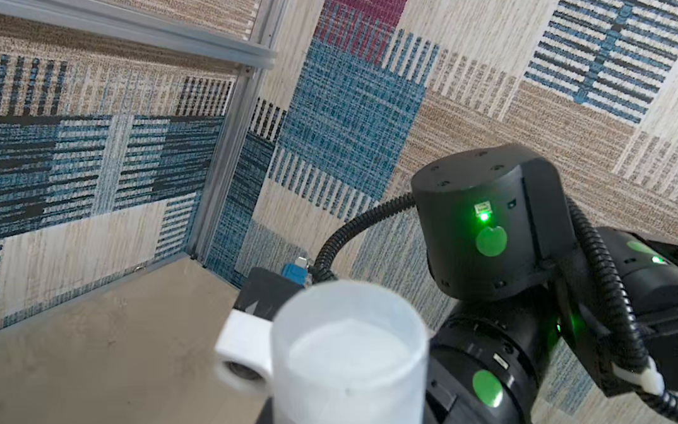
**Find the depth of the small white cylindrical tube @ column 348, row 403.**
Maybe 61 millimetres.

**Estimate the true distance between the surface at column 229, row 264 and the small white cylindrical tube @ column 348, row 403.**
I get 832 millimetres.

**For this image, is the camera closer to the surface at column 168, row 3 or not, when compared with the surface at column 293, row 164? Write 1 for yes and 0 for no.**
1

**What distance is there between the surface at column 168, row 3 and the surface at column 358, row 94?**
Best guess: 303 millimetres.

**Compare the surface at column 584, row 342 with the surface at column 229, row 264: which one is closer to the camera?**
The surface at column 584, row 342, I think.

